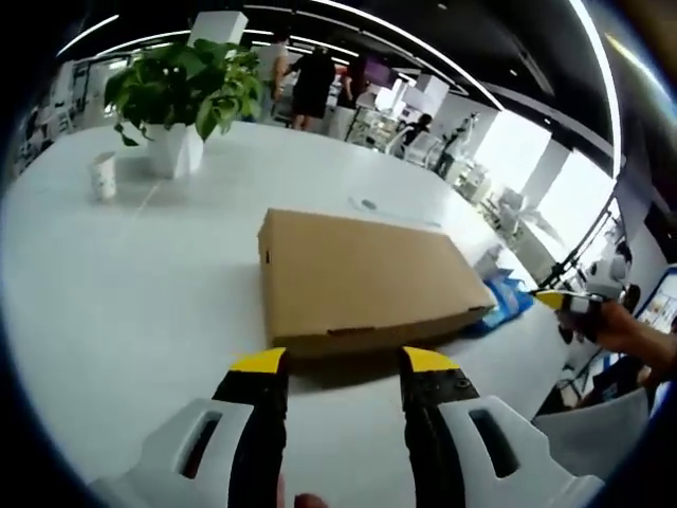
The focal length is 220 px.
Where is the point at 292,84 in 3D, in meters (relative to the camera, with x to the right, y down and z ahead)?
(-0.690, -2.148, 2.202)

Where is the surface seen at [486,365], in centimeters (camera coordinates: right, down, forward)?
(23.8, 19.2, 29.2)

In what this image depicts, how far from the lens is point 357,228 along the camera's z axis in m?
0.263

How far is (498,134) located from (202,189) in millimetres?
5980

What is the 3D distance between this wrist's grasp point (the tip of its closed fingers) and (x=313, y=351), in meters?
0.078

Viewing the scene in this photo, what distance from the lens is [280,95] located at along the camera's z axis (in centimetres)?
231.2

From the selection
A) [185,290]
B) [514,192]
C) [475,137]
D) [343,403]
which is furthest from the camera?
[475,137]

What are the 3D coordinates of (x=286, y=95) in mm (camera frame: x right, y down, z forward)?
(-790, -2050, 2327)

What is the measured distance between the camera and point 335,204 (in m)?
0.490

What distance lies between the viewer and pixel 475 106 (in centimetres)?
426.2

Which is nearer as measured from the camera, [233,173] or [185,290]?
[185,290]

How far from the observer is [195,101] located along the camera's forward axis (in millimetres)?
258

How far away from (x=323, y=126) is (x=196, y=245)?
9.595ft

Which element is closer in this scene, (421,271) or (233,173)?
(421,271)

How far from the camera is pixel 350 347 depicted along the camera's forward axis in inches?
7.85

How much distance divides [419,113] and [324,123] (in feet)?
6.320

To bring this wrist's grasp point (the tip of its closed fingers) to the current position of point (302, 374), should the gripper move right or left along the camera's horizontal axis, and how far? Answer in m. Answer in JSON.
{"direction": "left", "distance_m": 0.044}

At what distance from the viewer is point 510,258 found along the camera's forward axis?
0.701m

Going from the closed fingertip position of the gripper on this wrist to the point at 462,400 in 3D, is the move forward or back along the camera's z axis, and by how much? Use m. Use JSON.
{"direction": "back", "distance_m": 0.065}

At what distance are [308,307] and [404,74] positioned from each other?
7.461m

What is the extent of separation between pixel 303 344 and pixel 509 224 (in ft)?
12.710

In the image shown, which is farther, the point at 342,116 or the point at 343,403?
the point at 342,116

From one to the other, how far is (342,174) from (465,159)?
4246mm

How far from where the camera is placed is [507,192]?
11.490ft

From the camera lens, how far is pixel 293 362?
0.213m

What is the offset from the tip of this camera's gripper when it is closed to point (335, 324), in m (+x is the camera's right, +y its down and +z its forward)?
(-0.006, 0.006, 0.046)

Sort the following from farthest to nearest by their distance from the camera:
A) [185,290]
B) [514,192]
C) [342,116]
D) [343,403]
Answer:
[514,192]
[342,116]
[185,290]
[343,403]
